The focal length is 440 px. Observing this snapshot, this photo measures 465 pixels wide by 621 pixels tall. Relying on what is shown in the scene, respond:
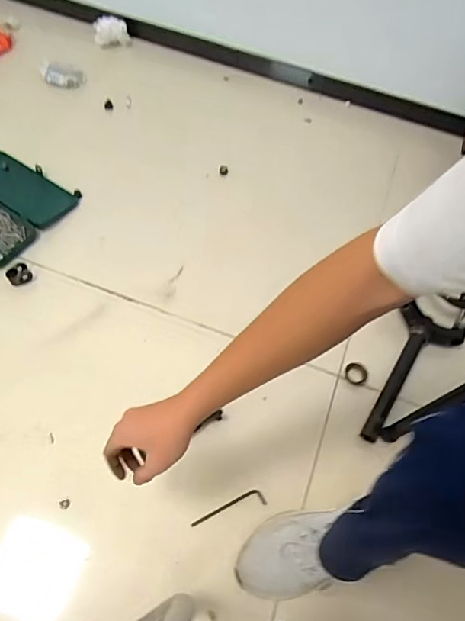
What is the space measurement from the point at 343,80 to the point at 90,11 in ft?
2.22

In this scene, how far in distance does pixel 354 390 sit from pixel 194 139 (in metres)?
0.67

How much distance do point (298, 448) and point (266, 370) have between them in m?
0.41

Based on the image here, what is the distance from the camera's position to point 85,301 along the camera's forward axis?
841mm

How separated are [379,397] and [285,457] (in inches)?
7.95

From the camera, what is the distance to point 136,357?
2.668 ft

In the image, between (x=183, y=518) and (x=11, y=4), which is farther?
(x=11, y=4)

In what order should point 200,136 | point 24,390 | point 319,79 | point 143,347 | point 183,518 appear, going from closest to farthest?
point 183,518
point 24,390
point 143,347
point 200,136
point 319,79

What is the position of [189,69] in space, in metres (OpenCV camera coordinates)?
(-0.117, -0.615, 1.229)

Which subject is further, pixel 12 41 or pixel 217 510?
pixel 12 41

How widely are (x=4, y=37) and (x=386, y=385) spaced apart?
48.37 inches

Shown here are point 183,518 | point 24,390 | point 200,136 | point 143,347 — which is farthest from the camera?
point 200,136

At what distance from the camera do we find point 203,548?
63.9cm

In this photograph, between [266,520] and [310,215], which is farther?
[310,215]

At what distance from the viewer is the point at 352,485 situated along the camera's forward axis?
737 mm

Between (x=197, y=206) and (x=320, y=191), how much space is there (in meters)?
0.35

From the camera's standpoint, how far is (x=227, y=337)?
84.0 centimetres

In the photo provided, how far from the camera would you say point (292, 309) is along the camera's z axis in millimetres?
385

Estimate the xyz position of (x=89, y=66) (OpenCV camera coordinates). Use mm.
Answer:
(-364, -604, 1173)

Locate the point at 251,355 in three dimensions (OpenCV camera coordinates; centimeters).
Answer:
(1.7, 4.3, 40.1)

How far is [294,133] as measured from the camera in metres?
1.19

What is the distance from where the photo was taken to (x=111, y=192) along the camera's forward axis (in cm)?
98.5

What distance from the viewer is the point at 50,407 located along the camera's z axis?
0.73m
